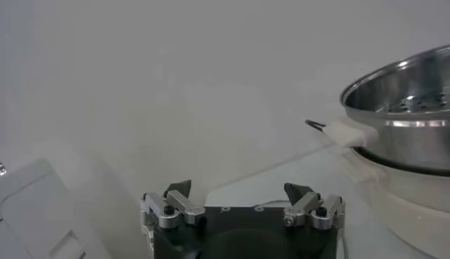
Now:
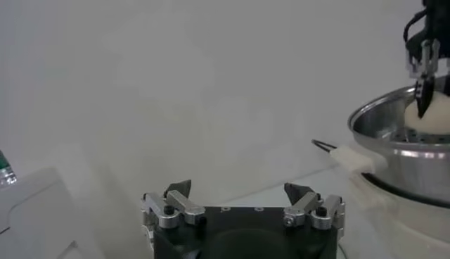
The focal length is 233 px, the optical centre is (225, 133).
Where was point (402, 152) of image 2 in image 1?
[394, 123]
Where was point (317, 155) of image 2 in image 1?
[310, 135]
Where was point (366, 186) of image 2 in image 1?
[358, 160]
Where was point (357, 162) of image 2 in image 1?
[349, 137]
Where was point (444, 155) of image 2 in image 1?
[435, 122]
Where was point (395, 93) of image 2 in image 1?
[387, 68]
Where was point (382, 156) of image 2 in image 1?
[373, 129]
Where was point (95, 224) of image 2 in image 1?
[92, 214]
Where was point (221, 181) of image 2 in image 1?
[216, 165]
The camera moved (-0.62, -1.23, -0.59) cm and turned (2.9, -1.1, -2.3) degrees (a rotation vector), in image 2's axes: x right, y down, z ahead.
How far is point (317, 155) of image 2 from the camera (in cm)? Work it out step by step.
Same point in image 1: (310, 135)
Lens distortion: small
Corrected for the turn = (310, 135) rotated by (-2.9, 1.1, 2.3) degrees = (315, 150)
Shift in y = 150 - 155 = -5 px, too small to triangulate
Depth ≈ 68.9 cm
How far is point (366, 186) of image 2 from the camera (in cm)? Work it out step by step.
Same point in image 1: (358, 160)
Lens distortion: small
Corrected for the turn = (358, 160) rotated by (-2.9, 1.1, 2.3) degrees = (364, 178)
Shift in y = 178 - 186 = -8 px, too small to triangulate
Depth ≈ 33.1 cm
